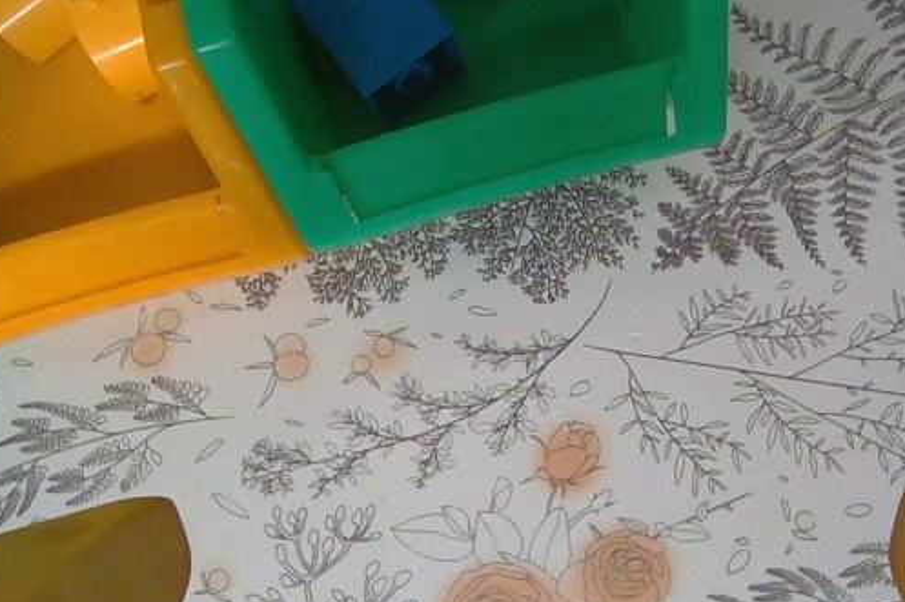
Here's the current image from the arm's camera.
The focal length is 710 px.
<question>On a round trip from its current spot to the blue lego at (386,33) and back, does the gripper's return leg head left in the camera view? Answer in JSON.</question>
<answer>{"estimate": "no"}</answer>
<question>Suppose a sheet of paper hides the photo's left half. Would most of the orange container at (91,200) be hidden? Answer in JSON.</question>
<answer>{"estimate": "yes"}</answer>
